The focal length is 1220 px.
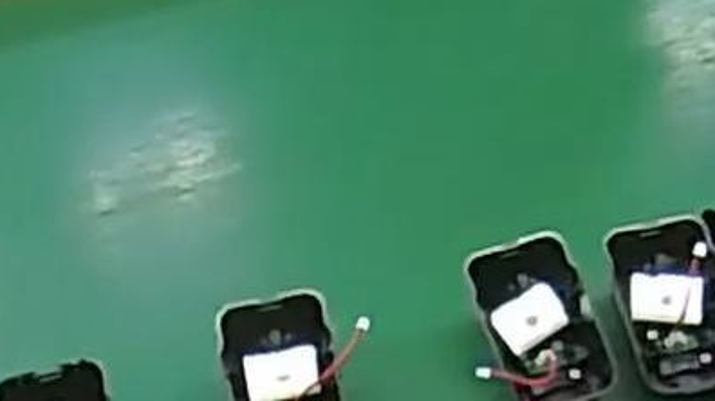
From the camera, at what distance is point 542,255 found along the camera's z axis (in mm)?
495

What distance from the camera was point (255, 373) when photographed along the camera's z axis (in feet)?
1.593

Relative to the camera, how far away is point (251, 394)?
48.2 cm

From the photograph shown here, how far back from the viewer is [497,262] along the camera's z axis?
49.1cm

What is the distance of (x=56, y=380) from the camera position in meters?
0.474

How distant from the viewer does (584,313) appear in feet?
1.612

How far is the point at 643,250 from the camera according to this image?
0.493 metres
